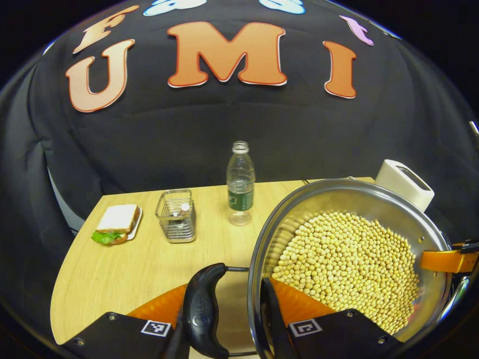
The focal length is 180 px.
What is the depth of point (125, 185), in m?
0.675
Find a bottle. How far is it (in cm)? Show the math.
Position in the image: (241, 168)
Opposite edges: (227, 183), (254, 183)
Span in the image = 254 - 227 = 27 px
True span ≈ 5.8 cm
Distance = focal length × true span / span in the image = 180 × 5.8 / 27 = 38.7 cm
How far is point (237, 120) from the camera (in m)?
0.526
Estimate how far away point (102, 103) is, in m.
0.417
